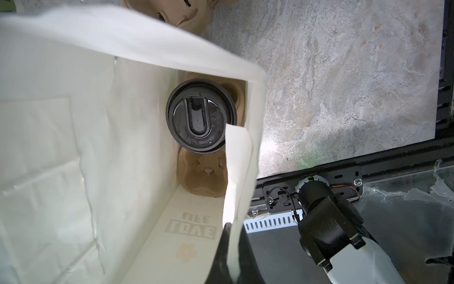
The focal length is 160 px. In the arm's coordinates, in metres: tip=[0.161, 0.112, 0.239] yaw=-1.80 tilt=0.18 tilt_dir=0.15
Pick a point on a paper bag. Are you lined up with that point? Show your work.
Paper bag: pixel (49, 123)
Where the gripper would land: (240, 130)
Gap right in the image ≈ -0.104 m
Gap up in the image ≈ 0.058 m
Image right, in the arm's axes = (cos(yaw), sin(yaw)) = (cos(-1.80), sin(-1.80)) = (-0.227, -0.974)
Image up, in the arm's axes = (-sin(yaw), cos(yaw)) = (0.974, -0.227)
Move = gap right × image right + gap up × image up = -0.104 × (-0.227, -0.974) + 0.058 × (0.974, -0.227) = (0.080, 0.088) m
Target = tip + move = (0.161, 0.112) + (0.080, 0.088) = (0.241, 0.200) m
Distance to move = √(0.080² + 0.088²) = 0.119 m
Lined up (within 0.02 m)? 0.119 ≥ 0.02, so no
